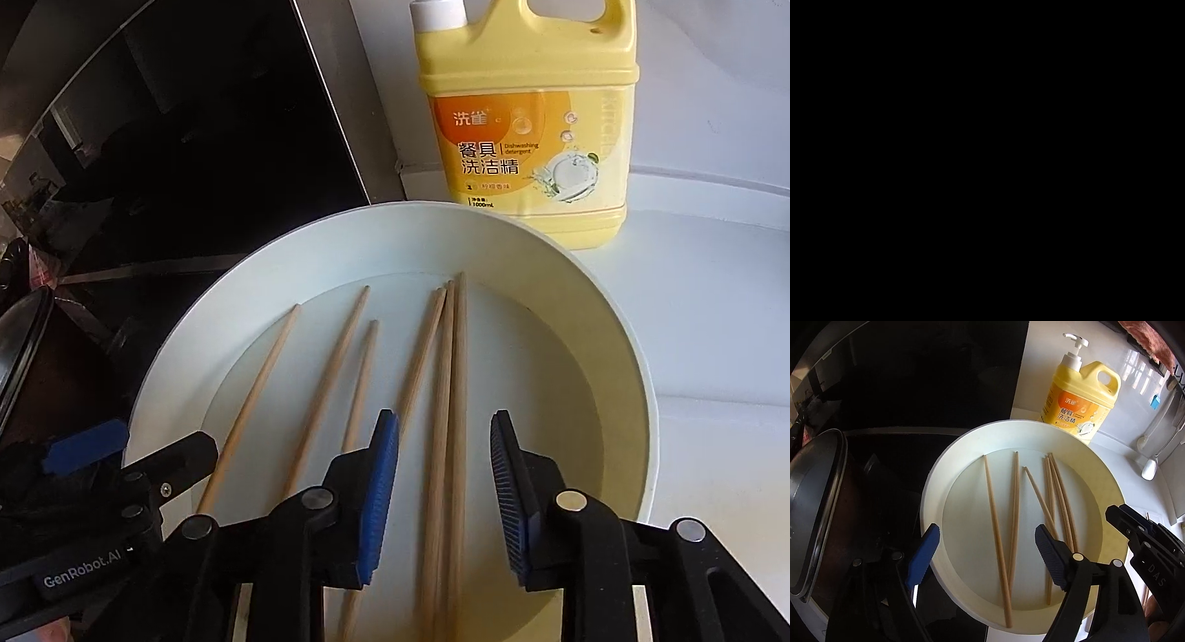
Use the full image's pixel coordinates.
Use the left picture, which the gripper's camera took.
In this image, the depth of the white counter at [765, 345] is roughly 7.5 inches.
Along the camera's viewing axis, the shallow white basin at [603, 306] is 6.7 inches out.
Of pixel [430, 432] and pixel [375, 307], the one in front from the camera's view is pixel [430, 432].
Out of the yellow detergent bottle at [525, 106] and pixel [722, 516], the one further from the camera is the yellow detergent bottle at [525, 106].
